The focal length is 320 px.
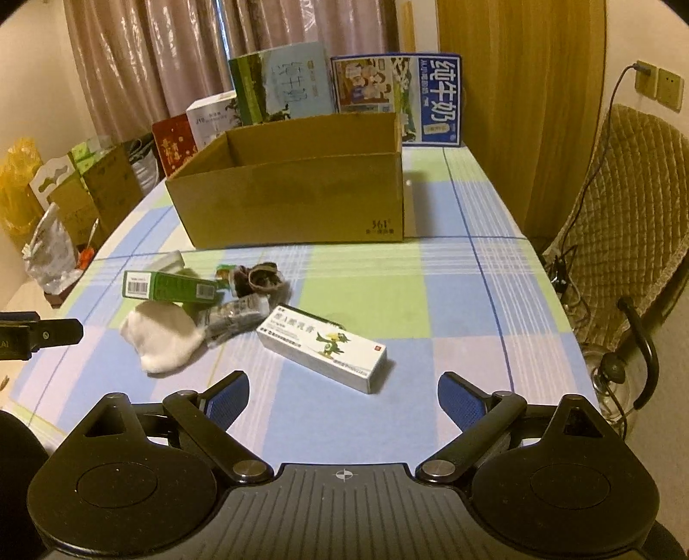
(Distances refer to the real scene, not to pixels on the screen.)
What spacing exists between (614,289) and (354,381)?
2.450ft

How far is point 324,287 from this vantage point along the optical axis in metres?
0.394

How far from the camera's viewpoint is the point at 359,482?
0.176ft

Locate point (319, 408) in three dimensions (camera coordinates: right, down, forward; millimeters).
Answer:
(-24, 100, 280)

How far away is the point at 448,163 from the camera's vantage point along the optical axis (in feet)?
1.995

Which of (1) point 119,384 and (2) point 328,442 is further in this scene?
(1) point 119,384

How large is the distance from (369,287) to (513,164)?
704mm

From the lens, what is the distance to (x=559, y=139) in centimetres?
69.7

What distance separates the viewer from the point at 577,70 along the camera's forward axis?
530 mm

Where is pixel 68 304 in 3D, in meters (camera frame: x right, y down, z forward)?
(-0.520, 0.013, 0.437)

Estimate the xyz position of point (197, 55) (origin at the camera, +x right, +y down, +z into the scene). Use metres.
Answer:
(-0.755, -1.235, 1.161)

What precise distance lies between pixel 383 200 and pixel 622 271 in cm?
65.3

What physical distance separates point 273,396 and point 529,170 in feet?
2.996

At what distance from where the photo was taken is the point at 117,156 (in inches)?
44.60

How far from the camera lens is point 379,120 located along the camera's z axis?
49.8 cm

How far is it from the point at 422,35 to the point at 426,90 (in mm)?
334

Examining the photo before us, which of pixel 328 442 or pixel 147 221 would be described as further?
pixel 147 221

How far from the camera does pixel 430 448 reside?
0.241 meters

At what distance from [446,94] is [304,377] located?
64.2 centimetres

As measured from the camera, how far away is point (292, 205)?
1.349 feet

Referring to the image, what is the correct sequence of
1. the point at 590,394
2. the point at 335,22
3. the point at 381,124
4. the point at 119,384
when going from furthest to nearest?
the point at 335,22, the point at 381,124, the point at 119,384, the point at 590,394

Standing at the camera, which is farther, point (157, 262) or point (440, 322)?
point (157, 262)

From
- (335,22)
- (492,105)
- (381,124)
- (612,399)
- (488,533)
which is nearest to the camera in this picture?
(488,533)
